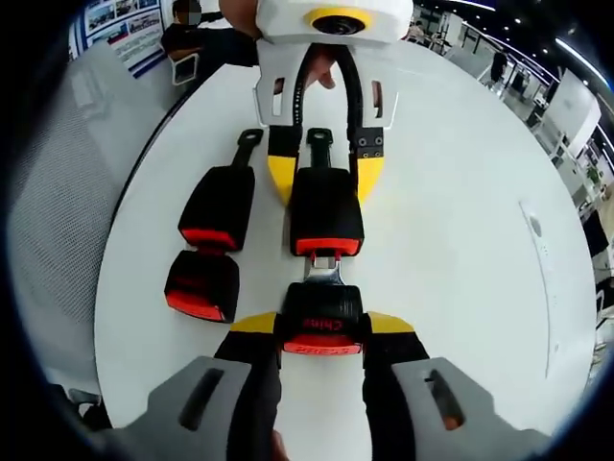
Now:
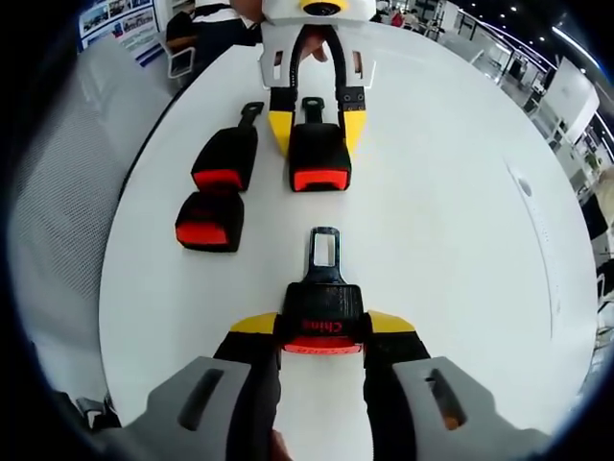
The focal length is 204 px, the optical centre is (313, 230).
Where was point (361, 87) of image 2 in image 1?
[380, 128]
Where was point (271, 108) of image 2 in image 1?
[271, 151]
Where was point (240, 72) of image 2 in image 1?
[239, 90]
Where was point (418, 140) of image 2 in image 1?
[432, 181]
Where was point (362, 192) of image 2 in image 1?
[371, 253]
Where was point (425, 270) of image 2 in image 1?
[432, 336]
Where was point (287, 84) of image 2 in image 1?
[289, 122]
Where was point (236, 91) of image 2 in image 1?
[233, 114]
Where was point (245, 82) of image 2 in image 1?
[243, 103]
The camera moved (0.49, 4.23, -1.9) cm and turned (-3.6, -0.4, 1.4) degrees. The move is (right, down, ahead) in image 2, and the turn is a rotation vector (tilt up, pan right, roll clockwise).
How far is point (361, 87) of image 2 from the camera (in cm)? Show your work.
Same point in image 1: (380, 128)
Lens distortion: too large to triangulate
Depth ≈ 14.5 cm
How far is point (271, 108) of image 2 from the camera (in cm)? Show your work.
Same point in image 1: (271, 151)
Lens distortion: too large to triangulate
Depth ≈ 15.2 cm
